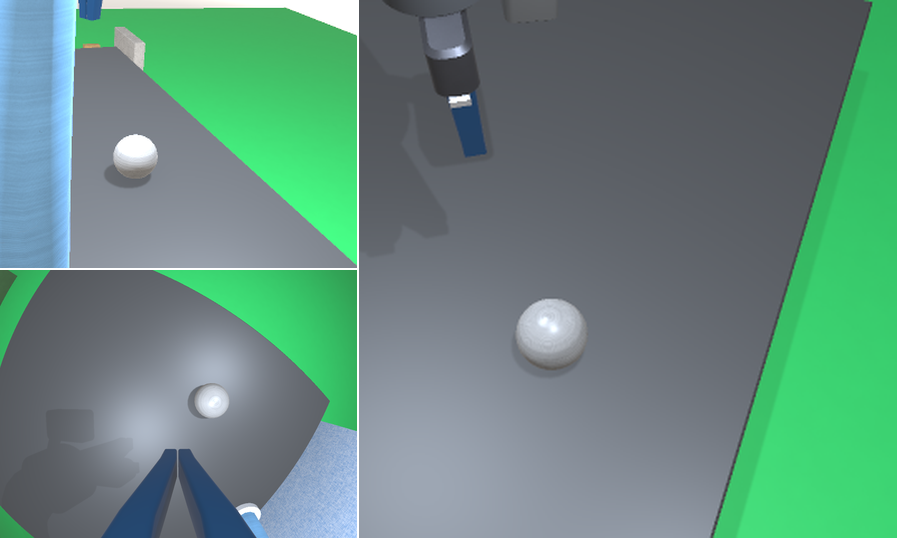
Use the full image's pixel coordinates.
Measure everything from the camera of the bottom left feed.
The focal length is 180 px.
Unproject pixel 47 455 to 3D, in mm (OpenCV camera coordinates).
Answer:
(-355, 141, 376)

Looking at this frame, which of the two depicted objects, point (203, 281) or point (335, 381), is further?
point (335, 381)

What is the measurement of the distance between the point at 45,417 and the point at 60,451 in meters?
0.094

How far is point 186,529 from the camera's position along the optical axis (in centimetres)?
40.2

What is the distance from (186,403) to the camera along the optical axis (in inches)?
14.42

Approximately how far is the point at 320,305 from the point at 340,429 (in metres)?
1.563

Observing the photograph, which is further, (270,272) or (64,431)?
(270,272)

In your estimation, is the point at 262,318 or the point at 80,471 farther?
the point at 262,318

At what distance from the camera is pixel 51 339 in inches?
13.61

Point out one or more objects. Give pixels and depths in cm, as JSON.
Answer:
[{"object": "ball", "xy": [211, 401], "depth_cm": 30.0}]

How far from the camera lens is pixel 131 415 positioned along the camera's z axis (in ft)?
1.205

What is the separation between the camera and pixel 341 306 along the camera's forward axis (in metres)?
1.188

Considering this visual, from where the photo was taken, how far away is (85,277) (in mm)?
330

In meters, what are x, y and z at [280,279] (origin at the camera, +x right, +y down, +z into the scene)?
(0.942, -1.154, 1.173)

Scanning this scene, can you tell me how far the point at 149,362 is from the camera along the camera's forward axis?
0.356 m

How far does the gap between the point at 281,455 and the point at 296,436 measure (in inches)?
2.55

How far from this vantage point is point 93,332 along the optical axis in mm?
347

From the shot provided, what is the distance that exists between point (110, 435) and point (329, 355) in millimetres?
1924
